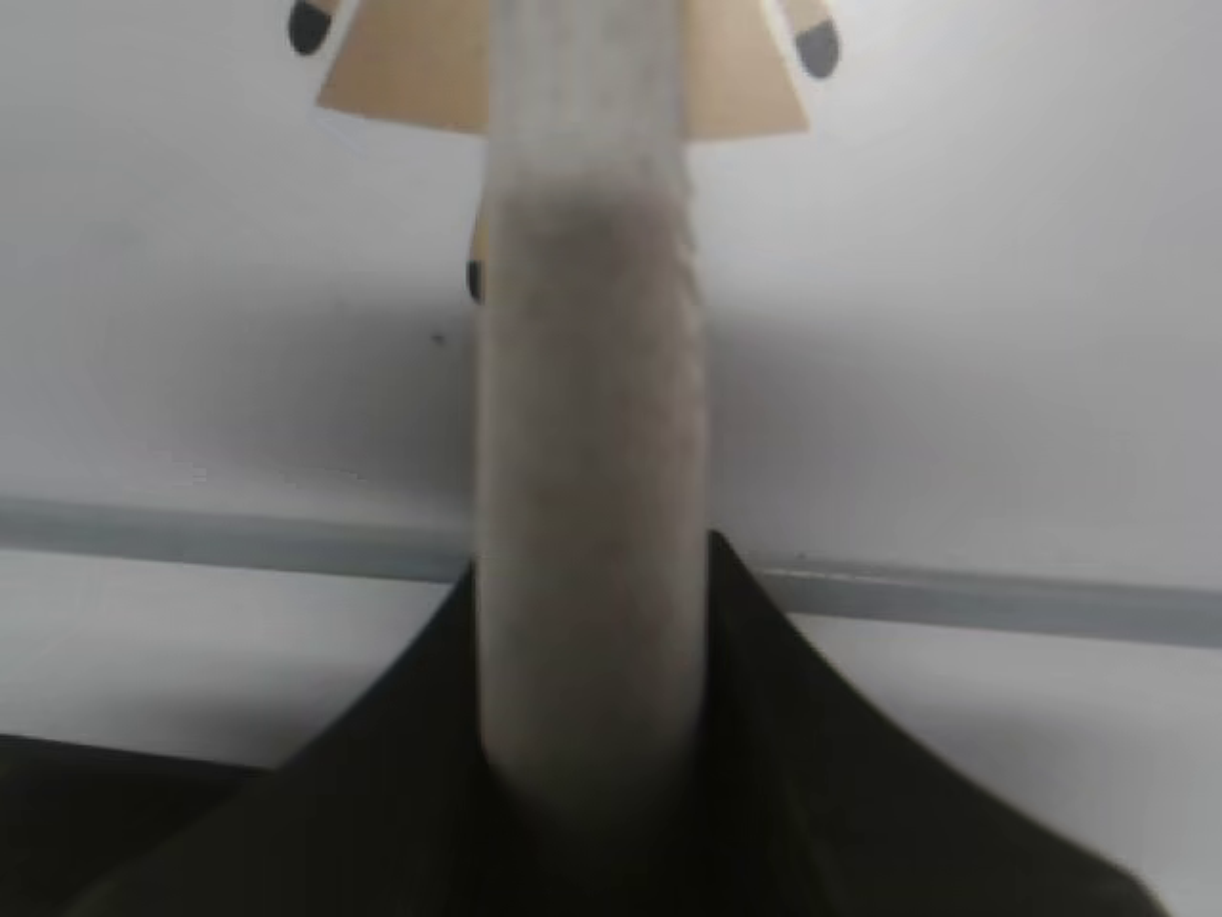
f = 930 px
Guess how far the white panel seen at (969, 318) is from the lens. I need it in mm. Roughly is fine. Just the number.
117
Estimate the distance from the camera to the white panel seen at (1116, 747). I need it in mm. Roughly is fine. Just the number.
134
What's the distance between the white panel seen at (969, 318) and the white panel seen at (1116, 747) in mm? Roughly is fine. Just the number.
67
